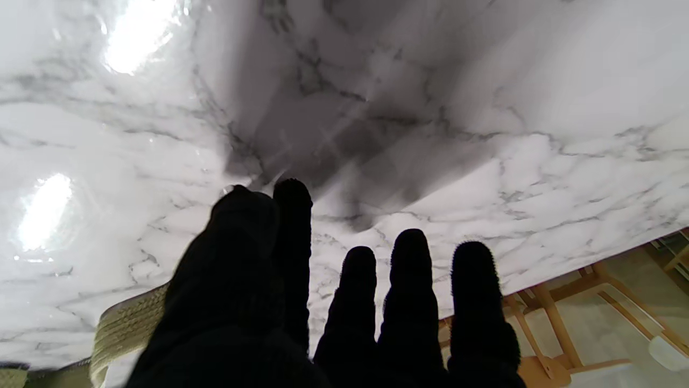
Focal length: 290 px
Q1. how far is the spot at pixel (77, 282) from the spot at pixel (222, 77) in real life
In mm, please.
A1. Roughly 158 millimeters.

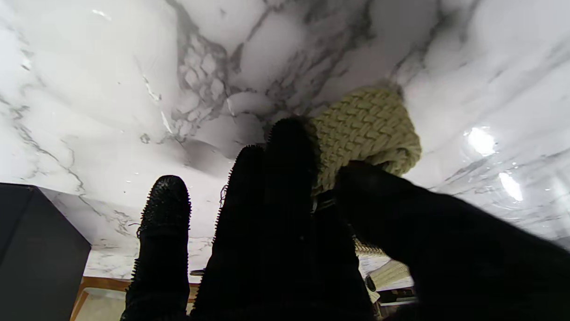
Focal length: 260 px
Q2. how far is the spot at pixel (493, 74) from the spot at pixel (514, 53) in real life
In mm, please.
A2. Roughly 10 millimeters.

